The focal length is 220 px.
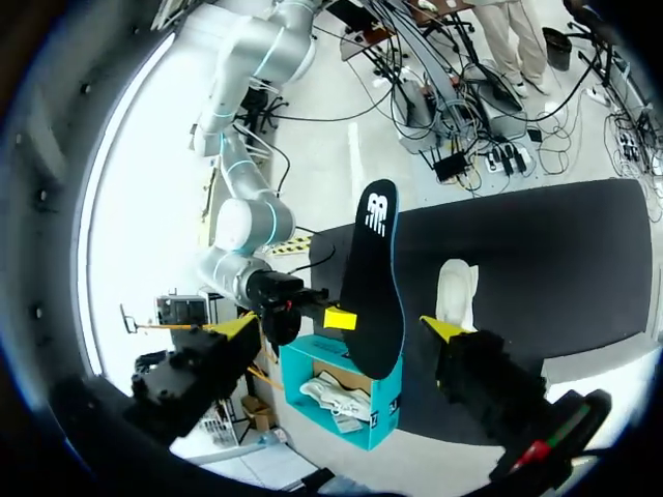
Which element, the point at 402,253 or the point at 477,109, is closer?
the point at 402,253

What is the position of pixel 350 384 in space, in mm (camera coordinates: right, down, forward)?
(53, 496, 656)

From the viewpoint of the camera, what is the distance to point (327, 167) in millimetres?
2000

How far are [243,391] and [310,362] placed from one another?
9.799 feet

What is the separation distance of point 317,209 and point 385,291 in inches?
73.15

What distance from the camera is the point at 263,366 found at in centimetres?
264.0

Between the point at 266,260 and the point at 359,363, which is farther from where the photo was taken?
the point at 266,260

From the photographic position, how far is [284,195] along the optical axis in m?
2.487

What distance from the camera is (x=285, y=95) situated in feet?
9.269

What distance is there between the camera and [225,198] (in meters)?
3.034

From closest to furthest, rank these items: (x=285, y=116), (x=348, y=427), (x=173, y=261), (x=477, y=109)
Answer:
(x=348, y=427), (x=477, y=109), (x=173, y=261), (x=285, y=116)

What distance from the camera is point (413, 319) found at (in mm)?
546

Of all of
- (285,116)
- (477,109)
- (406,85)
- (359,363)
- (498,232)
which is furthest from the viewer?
(285,116)

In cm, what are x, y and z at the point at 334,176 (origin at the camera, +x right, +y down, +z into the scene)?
(-1.5, -61.9, 193.1)

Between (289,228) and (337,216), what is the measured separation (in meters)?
1.397

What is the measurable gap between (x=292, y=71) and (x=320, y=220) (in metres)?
1.703

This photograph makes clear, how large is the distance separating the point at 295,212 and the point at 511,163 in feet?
6.568

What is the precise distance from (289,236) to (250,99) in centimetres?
313.0

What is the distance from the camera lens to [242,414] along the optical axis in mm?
2481

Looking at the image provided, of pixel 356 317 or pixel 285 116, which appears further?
pixel 285 116

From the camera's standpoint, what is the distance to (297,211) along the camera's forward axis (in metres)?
2.267

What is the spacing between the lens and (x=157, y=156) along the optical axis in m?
2.140

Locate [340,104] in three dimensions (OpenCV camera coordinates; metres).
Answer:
(0.048, -1.479, 1.963)
